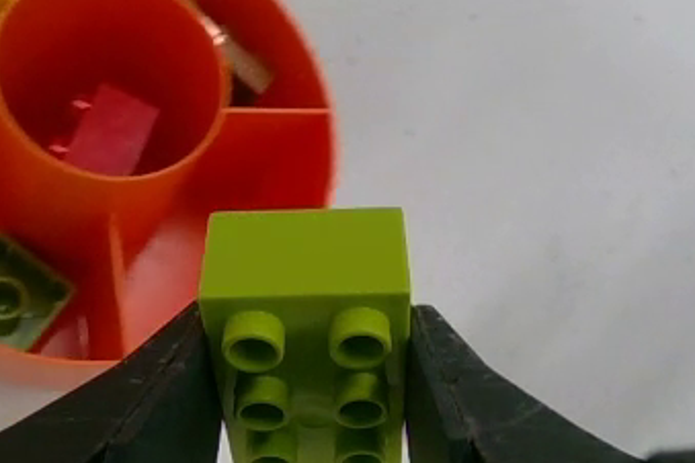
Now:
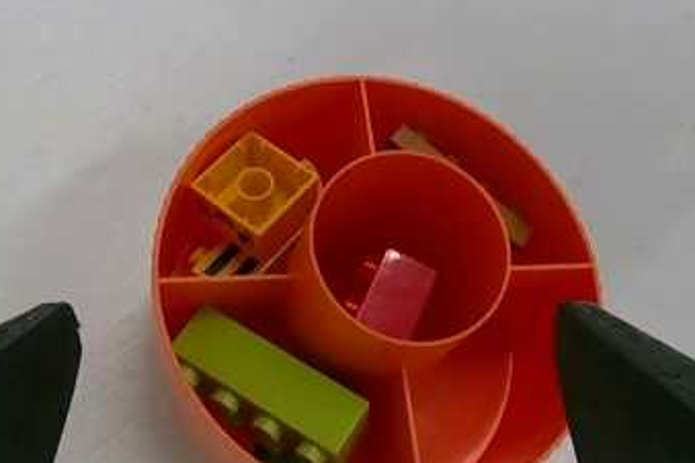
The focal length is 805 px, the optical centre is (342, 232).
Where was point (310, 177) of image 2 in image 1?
[9, 2]
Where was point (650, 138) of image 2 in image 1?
[425, 12]
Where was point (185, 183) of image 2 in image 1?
out of view
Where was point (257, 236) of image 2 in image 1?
out of view
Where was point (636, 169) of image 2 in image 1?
[408, 42]
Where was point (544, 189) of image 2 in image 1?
[284, 34]
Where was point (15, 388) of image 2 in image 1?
on the gripper
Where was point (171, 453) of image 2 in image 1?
out of view
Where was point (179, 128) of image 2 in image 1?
out of view
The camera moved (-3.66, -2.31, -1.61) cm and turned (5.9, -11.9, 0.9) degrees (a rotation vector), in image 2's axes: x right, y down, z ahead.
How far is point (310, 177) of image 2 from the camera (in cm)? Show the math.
In image 1: (9, 2)
Lens distortion: small
With the camera's turn undone = (9, 2) rotated by (-5.9, 11.9, -0.9) degrees = (194, 104)
Shift in x = 194 - 310 = -116 px
Pixels from centre = 194 - 342 = -148 px
Depth = (focal length * move right - pixels from centre * move ahead) / shift = (805 * (-3.66) - (-148) * (-1.61)) / (-116) = (-2946.3 - 238.28) / (-116) = -3184.58 / (-116) = 27.5 cm
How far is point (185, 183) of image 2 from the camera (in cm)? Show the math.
In image 1: out of view, so can't triangulate
Depth: about 26.6 cm
